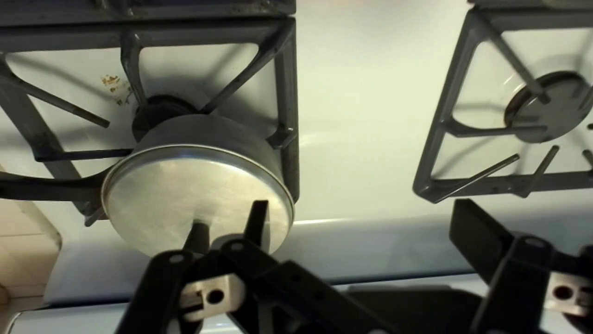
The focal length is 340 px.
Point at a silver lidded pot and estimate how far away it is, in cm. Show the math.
Location: (185, 194)
Opposite edges: (102, 187), (283, 182)
Apparent span = √((283 - 102)² + (187 - 182)²) = 181 px
Real span ≈ 14.6 cm
Depth = focal length · real span / apparent span = 340 · 14.6 / 181 = 27.4 cm
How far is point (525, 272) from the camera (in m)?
0.093
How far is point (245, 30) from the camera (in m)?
0.269
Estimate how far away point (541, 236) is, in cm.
52.0
